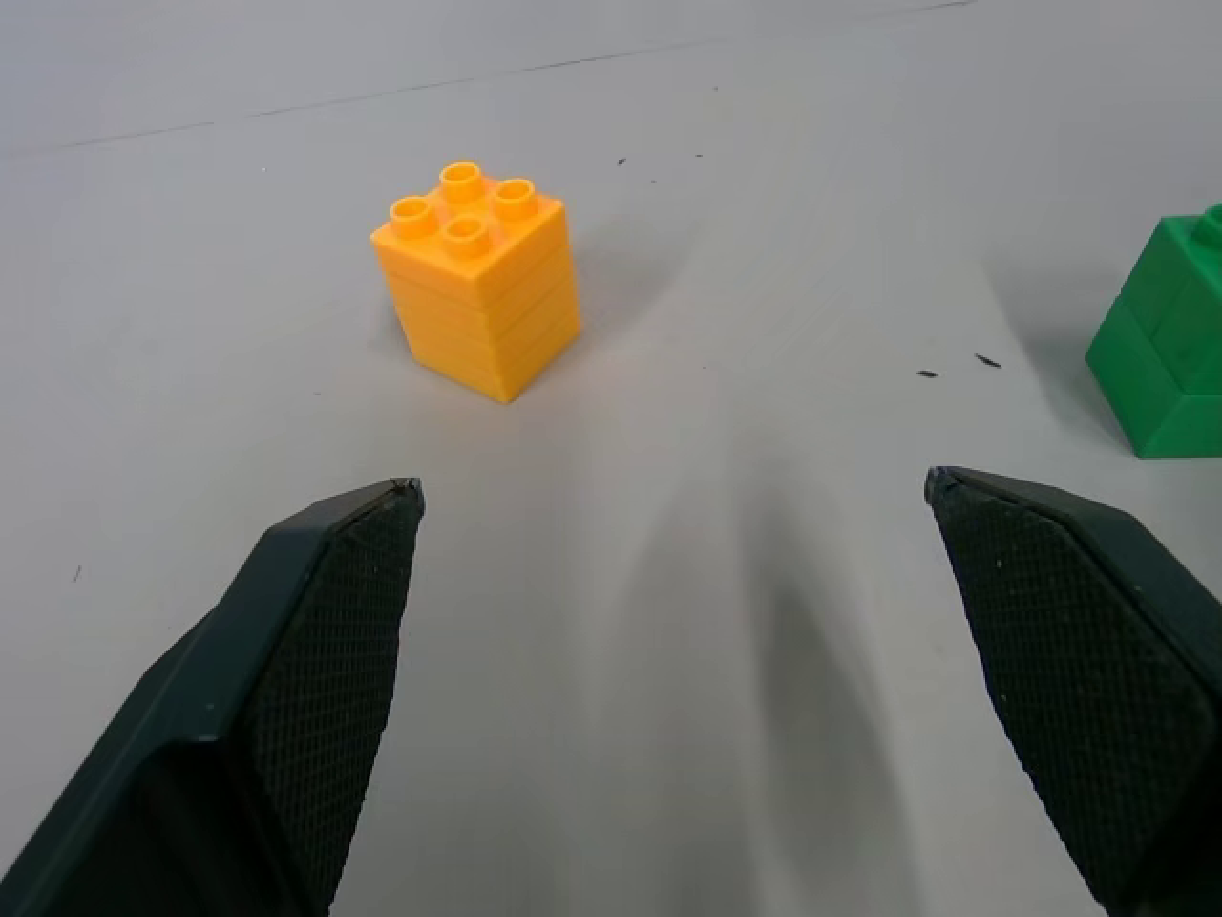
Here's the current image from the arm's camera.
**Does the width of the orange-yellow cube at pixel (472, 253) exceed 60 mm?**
no

